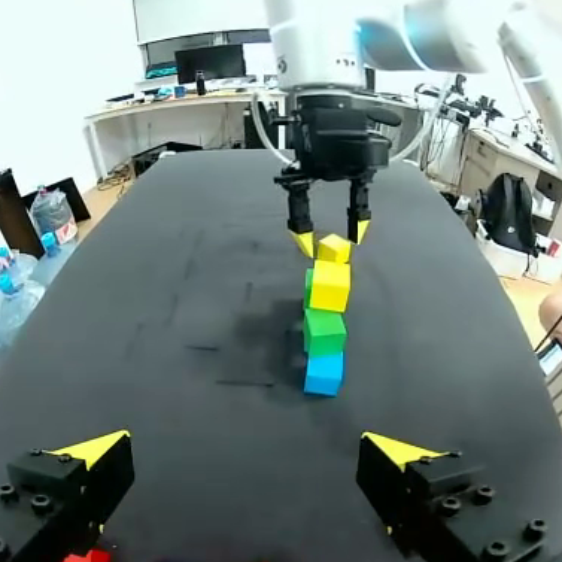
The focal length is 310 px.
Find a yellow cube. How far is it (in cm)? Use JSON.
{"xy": [330, 278], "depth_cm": 24.3}
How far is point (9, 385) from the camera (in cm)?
29.0
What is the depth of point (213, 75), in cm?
212.1
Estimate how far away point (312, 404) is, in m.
0.267
